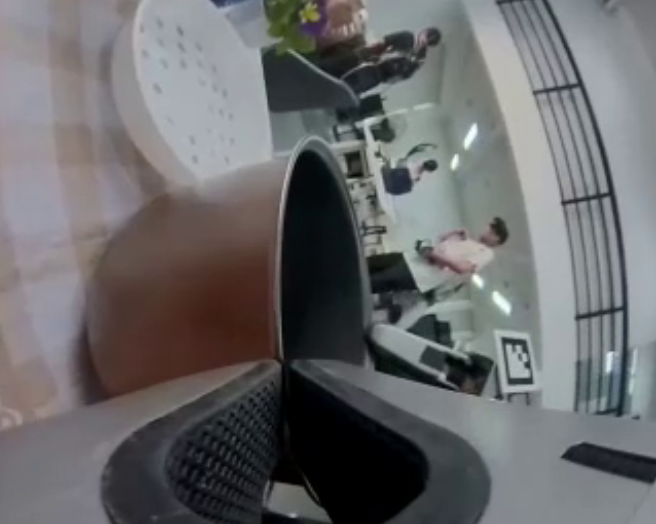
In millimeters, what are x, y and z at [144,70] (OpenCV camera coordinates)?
(-165, -173, 220)

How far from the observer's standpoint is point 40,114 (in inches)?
5.41

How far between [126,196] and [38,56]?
0.412 feet

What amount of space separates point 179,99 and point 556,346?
5.081 meters

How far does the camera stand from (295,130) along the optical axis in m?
2.923

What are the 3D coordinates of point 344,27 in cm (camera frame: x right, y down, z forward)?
(26.2, -260.8, 292.1)

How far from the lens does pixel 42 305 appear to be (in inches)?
5.73

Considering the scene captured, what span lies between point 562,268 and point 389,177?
3.118m

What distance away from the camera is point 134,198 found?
21.9 centimetres

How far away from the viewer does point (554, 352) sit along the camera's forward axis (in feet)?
12.850

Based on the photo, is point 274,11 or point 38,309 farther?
point 274,11

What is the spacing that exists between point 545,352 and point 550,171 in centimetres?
239.1

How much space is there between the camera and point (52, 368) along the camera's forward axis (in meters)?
0.148

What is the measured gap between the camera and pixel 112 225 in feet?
0.650

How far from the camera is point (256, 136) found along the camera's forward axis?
40.3 centimetres

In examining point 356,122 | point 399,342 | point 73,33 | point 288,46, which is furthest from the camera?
point 356,122

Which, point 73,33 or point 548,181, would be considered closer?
point 73,33

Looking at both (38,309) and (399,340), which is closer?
(38,309)

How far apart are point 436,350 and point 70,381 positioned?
28.7 centimetres

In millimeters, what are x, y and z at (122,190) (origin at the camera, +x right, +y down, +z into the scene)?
(-161, -53, 208)

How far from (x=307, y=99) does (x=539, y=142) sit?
3.965m

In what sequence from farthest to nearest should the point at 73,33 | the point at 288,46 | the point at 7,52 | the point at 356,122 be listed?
the point at 356,122
the point at 288,46
the point at 73,33
the point at 7,52

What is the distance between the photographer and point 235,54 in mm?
327
